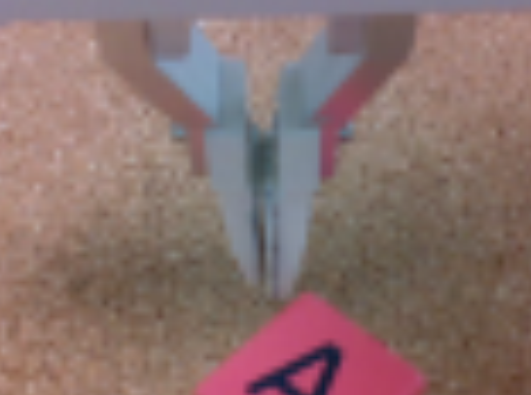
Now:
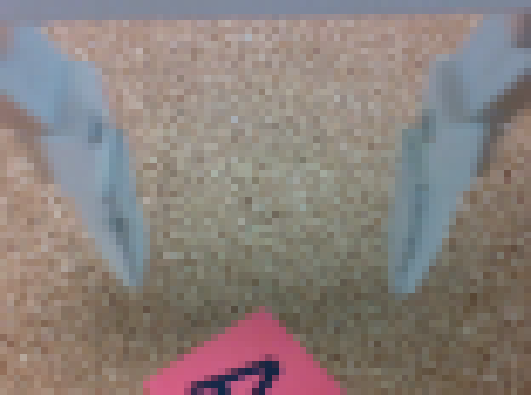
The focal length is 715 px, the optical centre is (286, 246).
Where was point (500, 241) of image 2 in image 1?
[512, 199]
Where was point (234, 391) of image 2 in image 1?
[298, 385]
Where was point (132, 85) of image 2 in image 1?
[92, 81]
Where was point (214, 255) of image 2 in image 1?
[219, 247]
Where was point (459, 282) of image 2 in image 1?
[481, 245]
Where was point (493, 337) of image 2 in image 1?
[529, 295]
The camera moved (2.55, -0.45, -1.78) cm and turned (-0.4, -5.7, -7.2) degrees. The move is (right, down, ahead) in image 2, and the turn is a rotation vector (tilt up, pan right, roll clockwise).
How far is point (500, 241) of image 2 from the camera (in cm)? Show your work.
In image 1: (512, 199)
Lens distortion: small
Without the rotation = (512, 199) rotated by (0.4, 5.7, 7.2) degrees = (598, 226)
Disparity in x = 598 − 500 = 98 px
Pixels from centre = 598 − 286 = 312 px
Depth = (focal length × move right − pixels from centre × move ahead) / disparity = (715 × 2.55 − 312 × (-1.78)) / 98 = (1823.25 − (-555.36)) / 98 = 2378.61 / 98 = 24.3 cm
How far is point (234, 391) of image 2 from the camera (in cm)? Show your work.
In image 1: (298, 385)
Lens distortion: small
Without the rotation = (298, 385) rotated by (0.4, 5.7, 7.2) degrees = (352, 385)
Disparity in x = 352 − 234 = 118 px
Pixels from centre = 352 − 286 = 66 px
Depth = (focal length × move right − pixels from centre × move ahead) / disparity = (715 × 2.55 − 66 × (-1.78)) / 118 = (1823.25 − (-117.48)) / 118 = 1940.73 / 118 = 16.4 cm
